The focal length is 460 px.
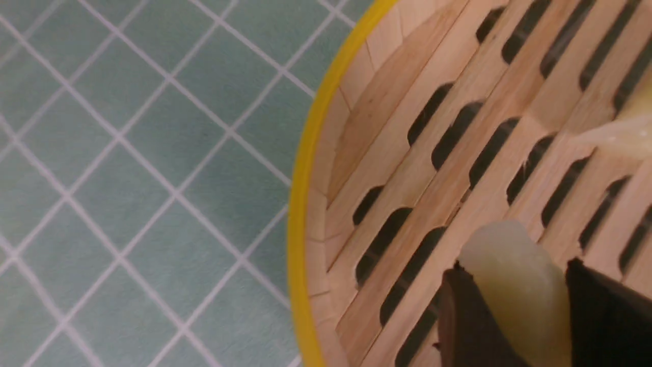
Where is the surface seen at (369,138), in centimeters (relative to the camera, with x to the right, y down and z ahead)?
(1.4, -2.3, 19.7)

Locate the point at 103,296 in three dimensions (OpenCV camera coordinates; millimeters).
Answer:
(-129, 58, 257)

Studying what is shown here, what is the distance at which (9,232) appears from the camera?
0.282 m

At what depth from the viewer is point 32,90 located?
0.307 metres

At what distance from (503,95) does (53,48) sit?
0.953ft

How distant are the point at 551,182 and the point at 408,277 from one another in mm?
71

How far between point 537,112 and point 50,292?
0.898 feet

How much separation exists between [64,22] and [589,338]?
1.166 feet

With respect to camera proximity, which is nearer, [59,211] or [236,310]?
[236,310]

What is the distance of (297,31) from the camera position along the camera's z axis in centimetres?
27.4

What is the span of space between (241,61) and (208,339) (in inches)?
6.26

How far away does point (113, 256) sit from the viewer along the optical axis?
0.262 m

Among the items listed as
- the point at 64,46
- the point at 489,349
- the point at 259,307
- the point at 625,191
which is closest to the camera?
the point at 489,349

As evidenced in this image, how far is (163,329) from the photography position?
24.5 cm

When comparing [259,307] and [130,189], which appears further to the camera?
[130,189]

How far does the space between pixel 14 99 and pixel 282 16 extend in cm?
19.0

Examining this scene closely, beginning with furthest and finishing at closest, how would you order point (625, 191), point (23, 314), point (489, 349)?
1. point (23, 314)
2. point (625, 191)
3. point (489, 349)

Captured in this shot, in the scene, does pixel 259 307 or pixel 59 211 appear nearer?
pixel 259 307

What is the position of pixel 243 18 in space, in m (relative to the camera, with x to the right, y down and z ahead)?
(-0.057, -0.107, 0.285)

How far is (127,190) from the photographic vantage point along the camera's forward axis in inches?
10.68

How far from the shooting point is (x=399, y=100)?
199 millimetres

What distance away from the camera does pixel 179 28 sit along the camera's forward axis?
0.962 ft

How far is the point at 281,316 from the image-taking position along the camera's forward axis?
0.766 ft
